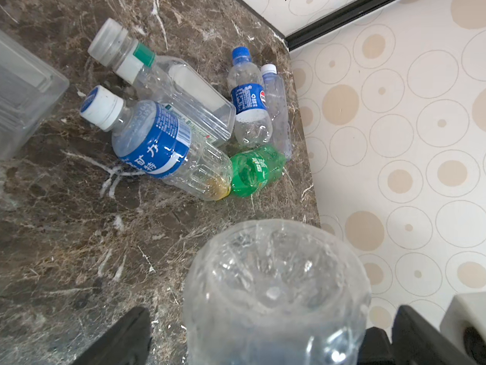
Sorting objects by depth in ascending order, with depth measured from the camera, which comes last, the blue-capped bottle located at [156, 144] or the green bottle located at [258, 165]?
the green bottle

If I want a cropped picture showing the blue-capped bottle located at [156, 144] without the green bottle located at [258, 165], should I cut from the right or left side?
right

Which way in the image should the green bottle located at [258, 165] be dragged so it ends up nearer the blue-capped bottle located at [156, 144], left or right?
left

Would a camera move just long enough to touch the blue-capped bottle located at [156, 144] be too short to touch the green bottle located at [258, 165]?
yes

